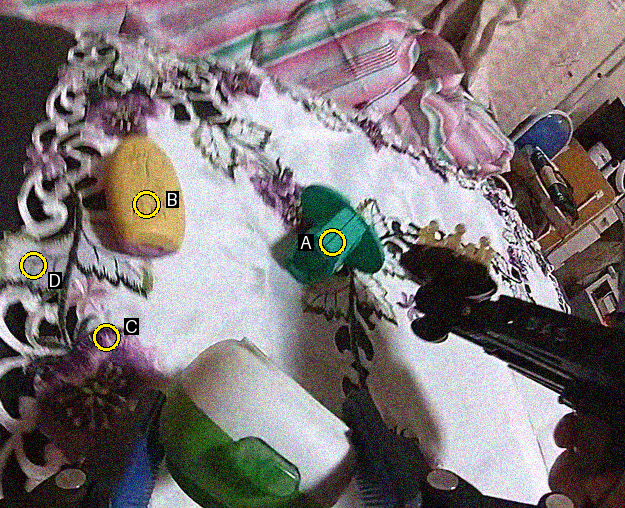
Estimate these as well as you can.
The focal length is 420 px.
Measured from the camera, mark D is 15.7 cm away.
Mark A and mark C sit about 14.3 cm from each other.
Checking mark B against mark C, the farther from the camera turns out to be mark B.
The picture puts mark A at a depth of 25.1 cm.
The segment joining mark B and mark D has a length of 6.1 cm.
